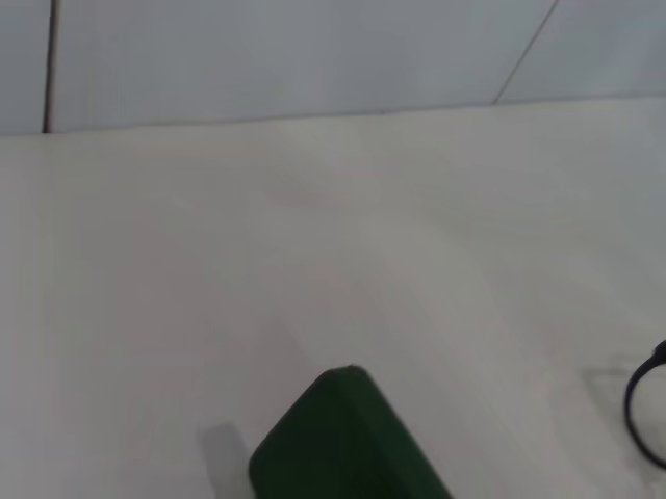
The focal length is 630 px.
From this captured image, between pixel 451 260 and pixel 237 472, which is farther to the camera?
pixel 451 260

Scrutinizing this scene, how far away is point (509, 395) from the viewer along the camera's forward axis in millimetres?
363

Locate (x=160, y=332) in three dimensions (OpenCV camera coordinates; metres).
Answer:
(-0.085, 0.041, 0.325)

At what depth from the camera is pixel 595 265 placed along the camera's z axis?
47.7 cm

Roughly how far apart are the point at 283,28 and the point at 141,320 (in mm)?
192

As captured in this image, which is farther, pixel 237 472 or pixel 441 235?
pixel 441 235

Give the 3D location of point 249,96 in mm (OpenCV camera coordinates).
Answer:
(-51, -103, 419)

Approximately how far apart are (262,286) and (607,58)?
1.385 feet

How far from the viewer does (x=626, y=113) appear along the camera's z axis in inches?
27.06

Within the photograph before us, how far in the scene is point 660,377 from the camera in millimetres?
412

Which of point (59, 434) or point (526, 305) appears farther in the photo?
point (526, 305)

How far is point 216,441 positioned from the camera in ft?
0.979

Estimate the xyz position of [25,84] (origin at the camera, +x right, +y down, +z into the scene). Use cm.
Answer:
(-16.3, -9.1, 34.8)

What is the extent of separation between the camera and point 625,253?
0.502 meters

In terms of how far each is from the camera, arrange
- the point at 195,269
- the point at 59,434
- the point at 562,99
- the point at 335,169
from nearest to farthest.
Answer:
the point at 59,434
the point at 195,269
the point at 335,169
the point at 562,99

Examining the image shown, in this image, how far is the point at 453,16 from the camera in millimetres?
441

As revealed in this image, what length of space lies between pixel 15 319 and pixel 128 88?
0.148 metres

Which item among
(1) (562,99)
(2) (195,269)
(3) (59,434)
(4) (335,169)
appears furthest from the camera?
(1) (562,99)

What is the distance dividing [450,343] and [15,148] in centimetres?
27.9

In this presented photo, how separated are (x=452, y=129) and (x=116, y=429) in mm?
361

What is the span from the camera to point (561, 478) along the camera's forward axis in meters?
0.339

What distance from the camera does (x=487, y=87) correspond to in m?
0.535

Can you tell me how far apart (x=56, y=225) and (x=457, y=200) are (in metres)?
0.274
